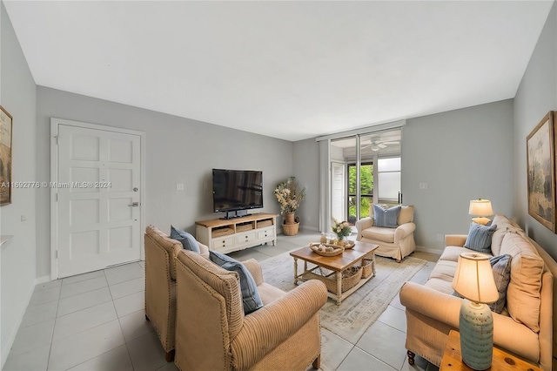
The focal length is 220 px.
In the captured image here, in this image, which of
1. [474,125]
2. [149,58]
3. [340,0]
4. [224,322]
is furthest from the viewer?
[474,125]

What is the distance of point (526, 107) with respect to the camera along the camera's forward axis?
2.34m

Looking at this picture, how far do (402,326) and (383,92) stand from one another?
8.73 feet

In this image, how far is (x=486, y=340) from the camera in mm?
1043

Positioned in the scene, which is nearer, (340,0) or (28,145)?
(340,0)

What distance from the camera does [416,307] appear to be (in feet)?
4.76

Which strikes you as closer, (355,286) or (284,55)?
(284,55)

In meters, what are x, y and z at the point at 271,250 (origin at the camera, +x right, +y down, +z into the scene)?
(-0.14, 1.24, 4.13)

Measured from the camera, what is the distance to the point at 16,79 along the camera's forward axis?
6.17 ft

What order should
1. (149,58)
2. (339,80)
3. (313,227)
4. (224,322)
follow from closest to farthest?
(224,322) → (149,58) → (339,80) → (313,227)

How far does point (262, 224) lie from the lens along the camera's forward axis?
14.2 feet

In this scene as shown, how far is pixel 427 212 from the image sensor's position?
388 cm

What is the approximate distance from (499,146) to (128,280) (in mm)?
5544

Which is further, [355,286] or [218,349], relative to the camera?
[355,286]

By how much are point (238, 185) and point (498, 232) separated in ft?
12.3

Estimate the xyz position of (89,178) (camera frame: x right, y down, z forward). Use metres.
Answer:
(-2.62, -0.10, 2.99)

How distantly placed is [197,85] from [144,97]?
943 mm

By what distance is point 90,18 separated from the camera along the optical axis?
1.61m

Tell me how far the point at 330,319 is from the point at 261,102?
2833 mm

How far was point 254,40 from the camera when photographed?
1834 millimetres

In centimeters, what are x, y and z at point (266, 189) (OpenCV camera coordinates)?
(-29, 10, 532)

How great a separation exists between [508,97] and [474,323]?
12.0 ft

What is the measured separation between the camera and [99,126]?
3.05 meters
